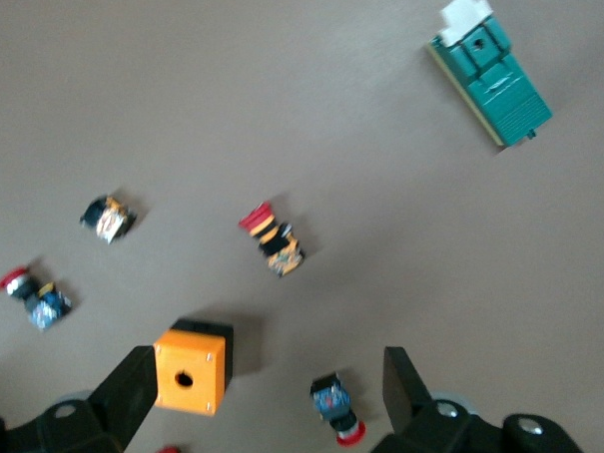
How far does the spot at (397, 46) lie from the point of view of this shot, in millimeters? Around 365 millimeters.
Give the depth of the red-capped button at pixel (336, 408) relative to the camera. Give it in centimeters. Around 44.2 centimeters.
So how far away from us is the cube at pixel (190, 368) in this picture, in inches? Around 16.2 inches.
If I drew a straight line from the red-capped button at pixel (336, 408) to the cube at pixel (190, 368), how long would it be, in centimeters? Around 17.2 centimeters.
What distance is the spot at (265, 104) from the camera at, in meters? Around 0.396 meters.
